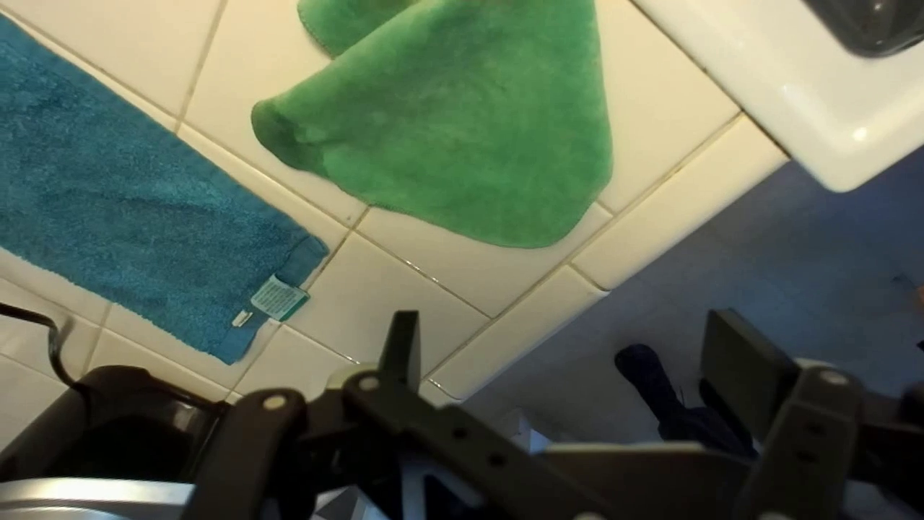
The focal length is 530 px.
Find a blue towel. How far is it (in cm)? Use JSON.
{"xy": [145, 202], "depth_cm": 32.6}
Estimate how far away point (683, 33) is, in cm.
23.8
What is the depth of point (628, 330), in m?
1.530
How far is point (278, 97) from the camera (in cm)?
26.3
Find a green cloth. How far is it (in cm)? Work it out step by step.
Position in the image: (462, 130)
Endpoints: (252, 124), (609, 124)
Span in pixels = 609 - 252 = 357 px
Real span ≈ 18.4 cm
Depth = focal length * real span / span in pixels = 530 * 18.4 / 357 = 27.3 cm
